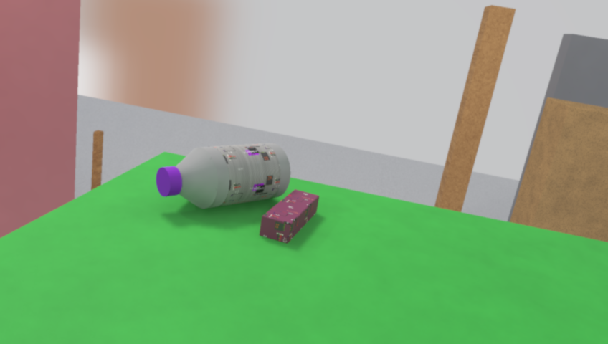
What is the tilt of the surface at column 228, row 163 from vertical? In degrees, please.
44
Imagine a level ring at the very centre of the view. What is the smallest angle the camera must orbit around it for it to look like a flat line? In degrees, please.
17
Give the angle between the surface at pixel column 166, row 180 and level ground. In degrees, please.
89
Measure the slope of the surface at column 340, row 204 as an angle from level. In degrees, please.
0
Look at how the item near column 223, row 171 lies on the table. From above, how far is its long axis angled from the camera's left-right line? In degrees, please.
42
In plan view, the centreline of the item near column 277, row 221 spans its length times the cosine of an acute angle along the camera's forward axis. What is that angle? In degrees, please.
15
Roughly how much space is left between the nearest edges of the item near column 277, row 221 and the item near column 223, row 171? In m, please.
0.008
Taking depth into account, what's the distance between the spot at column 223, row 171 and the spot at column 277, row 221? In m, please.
0.079
